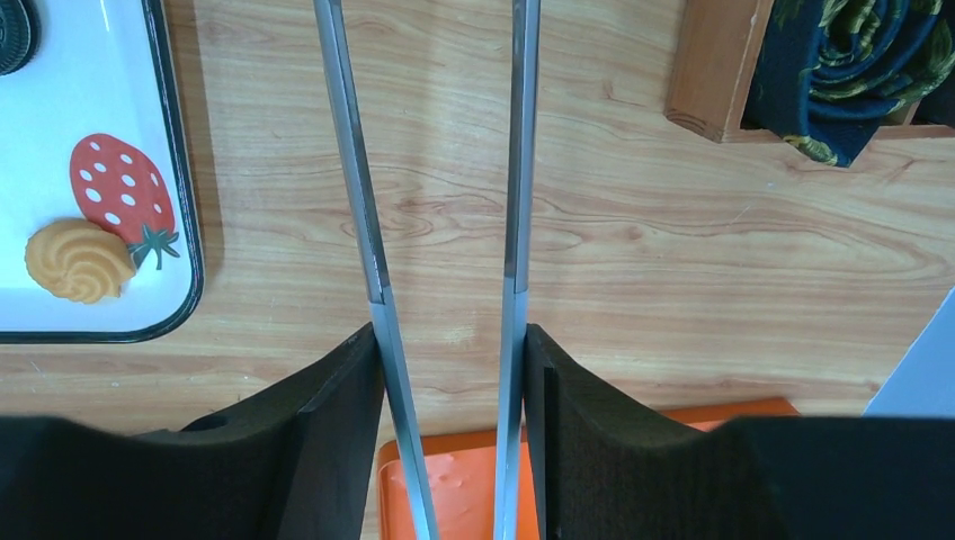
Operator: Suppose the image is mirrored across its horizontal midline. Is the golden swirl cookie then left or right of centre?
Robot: Left.
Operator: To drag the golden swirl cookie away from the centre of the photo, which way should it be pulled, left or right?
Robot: Left.
